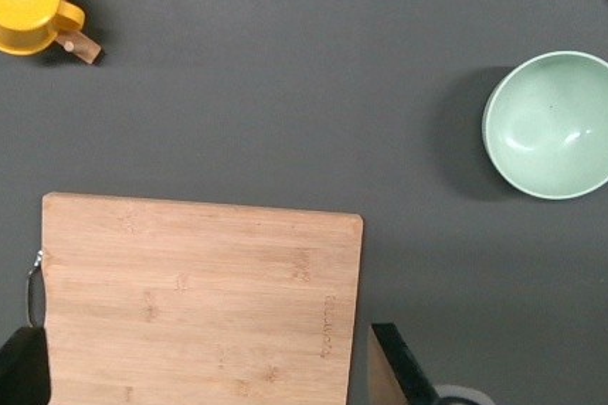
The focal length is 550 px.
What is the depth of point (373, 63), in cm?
54.7
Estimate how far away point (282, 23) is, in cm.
54.8
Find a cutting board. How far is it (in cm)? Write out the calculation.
Location: (204, 313)
Opposite edges: (45, 301), (352, 324)
Span in the image = √((352 - 45)² + (324 - 301)²) = 308 px
Physical span ≈ 32.3 cm
Depth = focal length · physical span / span in the image = 550 · 32.3 / 308 = 57.7 cm
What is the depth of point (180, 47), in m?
0.555
